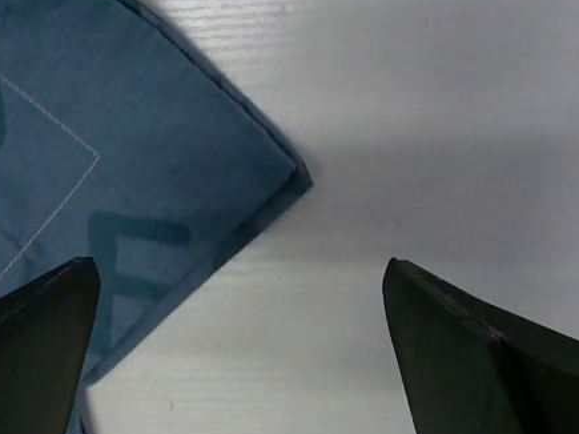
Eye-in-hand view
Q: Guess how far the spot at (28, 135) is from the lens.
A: around 6.9 in
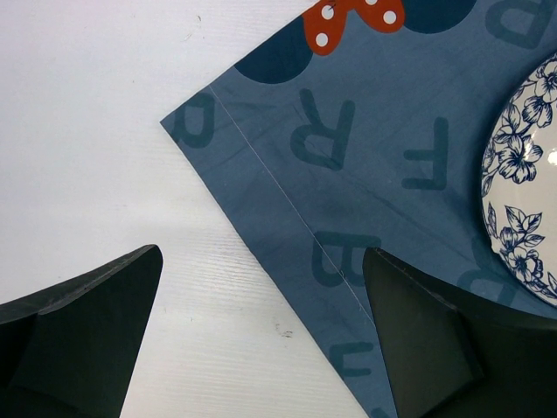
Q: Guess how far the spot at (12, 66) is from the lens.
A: around 11.1 in
